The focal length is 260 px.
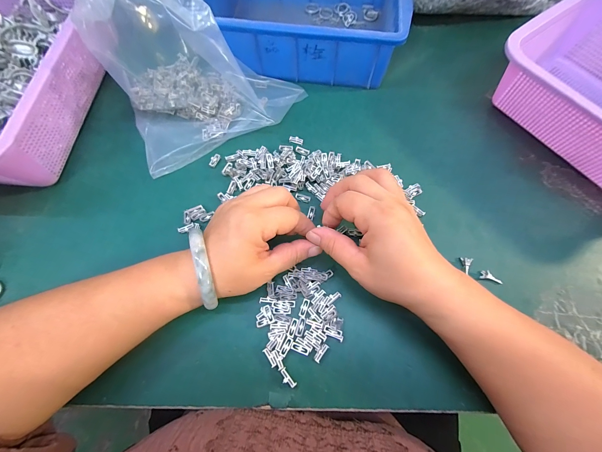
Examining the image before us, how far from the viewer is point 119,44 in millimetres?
297

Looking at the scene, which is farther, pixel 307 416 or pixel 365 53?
pixel 365 53

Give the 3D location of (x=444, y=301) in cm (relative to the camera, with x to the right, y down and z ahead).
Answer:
(10.0, 5.2, 17.8)

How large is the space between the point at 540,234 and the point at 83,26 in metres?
0.52

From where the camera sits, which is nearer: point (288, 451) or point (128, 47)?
point (288, 451)

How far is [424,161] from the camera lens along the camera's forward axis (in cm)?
30.0

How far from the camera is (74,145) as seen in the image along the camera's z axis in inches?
11.79

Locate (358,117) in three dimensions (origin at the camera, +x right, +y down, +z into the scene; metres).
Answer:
(0.072, -0.136, 0.322)

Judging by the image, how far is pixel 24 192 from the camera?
0.932 feet

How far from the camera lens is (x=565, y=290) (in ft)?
0.81

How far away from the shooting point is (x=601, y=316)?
0.24m

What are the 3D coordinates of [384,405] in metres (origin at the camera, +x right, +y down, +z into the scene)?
(0.070, 0.150, 0.215)

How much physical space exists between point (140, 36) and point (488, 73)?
0.45 metres

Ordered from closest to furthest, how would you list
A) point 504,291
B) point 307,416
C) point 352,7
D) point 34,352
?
1. point 34,352
2. point 307,416
3. point 504,291
4. point 352,7

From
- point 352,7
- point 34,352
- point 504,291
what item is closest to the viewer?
point 34,352

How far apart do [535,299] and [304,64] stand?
1.172 feet

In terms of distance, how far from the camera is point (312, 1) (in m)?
0.39

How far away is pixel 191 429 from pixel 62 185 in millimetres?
286

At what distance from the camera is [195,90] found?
12.15 inches

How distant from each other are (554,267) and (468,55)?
296mm

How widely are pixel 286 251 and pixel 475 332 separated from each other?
147 millimetres

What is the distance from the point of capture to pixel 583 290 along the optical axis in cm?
24.6

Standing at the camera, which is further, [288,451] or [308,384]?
[308,384]
